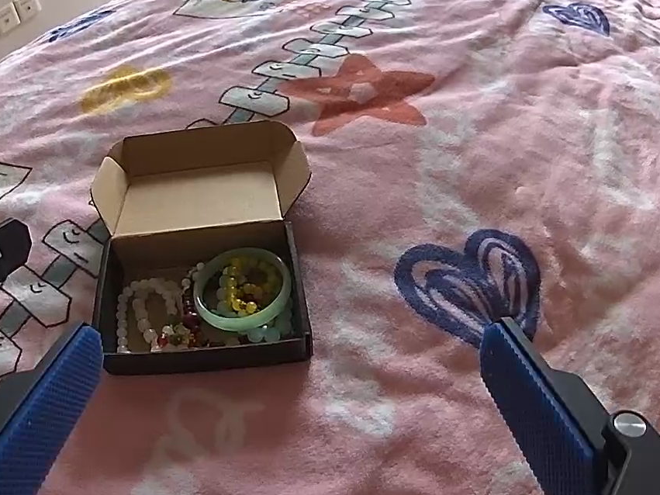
The real-world width of the small cardboard box is close to 0.154 m.
The small cardboard box at (184, 197) and the pink patterned bedspread at (558, 127) are 0.390 m apart.
The distance between the camera and the pink patterned bedspread comes out to 0.450 m.
The depth of the small cardboard box is 0.412 m.
